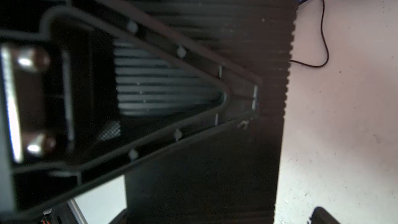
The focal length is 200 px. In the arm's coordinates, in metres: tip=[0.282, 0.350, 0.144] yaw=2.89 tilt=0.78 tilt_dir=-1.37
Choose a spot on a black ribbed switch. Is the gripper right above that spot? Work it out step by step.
Black ribbed switch: pixel (208, 205)
Where the gripper would land: (217, 218)
Offset right in the picture ~ 0.003 m
Offset up in the picture ~ 0.009 m
Picture right, in the arm's axes = (cos(yaw), sin(yaw)) = (cos(2.89), sin(2.89)) = (-0.969, 0.249)
Picture up, in the arm's axes = (-sin(yaw), cos(yaw)) = (-0.249, -0.969)
Move = offset right * picture right + offset up * picture up = 0.003 * (-0.969, 0.249) + 0.009 * (-0.249, -0.969) = (-0.005, -0.008) m
Goal = tip + move = (0.282, 0.350) + (-0.005, -0.008) = (0.277, 0.342) m
Length of the move = sqrt((-0.005)**2 + (-0.008)**2) = 0.009 m
Lined up (within 0.02 m)? 0.009 < 0.02, so yes
